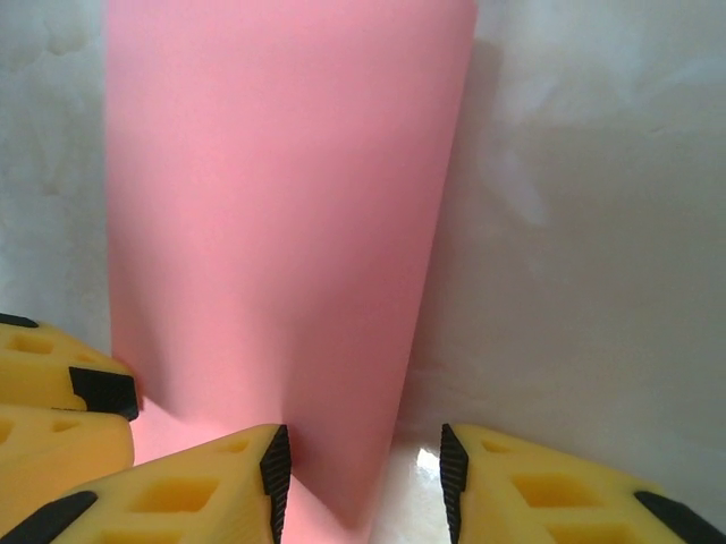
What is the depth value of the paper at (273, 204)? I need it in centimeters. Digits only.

10

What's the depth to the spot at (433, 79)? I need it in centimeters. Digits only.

8

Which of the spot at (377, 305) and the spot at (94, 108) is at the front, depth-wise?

spot at (377, 305)

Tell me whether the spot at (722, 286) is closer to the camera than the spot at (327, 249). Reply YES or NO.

YES

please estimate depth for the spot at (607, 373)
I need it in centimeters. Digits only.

8

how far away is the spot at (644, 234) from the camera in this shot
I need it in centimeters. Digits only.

7

